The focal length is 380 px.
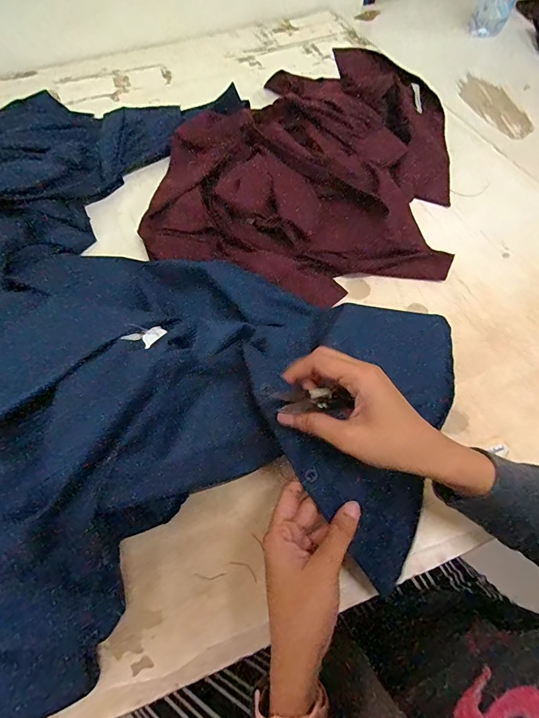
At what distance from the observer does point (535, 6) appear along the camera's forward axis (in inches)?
39.12

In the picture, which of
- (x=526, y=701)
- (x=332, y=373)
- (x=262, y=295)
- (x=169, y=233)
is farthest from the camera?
(x=169, y=233)

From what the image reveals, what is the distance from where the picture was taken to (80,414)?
37.7 cm

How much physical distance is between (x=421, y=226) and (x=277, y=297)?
277 millimetres

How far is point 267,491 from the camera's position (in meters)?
0.404

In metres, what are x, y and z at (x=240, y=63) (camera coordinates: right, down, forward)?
(-0.065, -0.672, 0.872)

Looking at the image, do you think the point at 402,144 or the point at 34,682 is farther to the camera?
the point at 402,144

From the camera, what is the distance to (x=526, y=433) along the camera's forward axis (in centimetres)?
42.7

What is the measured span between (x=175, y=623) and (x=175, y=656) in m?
0.025

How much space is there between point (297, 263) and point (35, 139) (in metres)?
0.530

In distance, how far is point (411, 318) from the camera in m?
0.484

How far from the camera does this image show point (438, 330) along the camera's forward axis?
47.9 centimetres

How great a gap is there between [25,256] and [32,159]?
0.220 m

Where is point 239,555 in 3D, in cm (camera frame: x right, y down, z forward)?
(-2.9, 19.2, 37.4)

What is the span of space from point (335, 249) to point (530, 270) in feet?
0.917

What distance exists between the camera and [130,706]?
1.051 feet

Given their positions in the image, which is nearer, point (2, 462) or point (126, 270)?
point (2, 462)

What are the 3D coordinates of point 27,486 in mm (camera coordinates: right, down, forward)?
(-215, 113, 340)

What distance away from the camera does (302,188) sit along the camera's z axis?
1.782 ft

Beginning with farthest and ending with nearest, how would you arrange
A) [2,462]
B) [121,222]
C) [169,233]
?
1. [121,222]
2. [169,233]
3. [2,462]

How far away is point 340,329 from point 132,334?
0.818 feet

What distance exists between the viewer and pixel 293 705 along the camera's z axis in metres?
0.266

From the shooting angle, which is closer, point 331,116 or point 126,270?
point 126,270
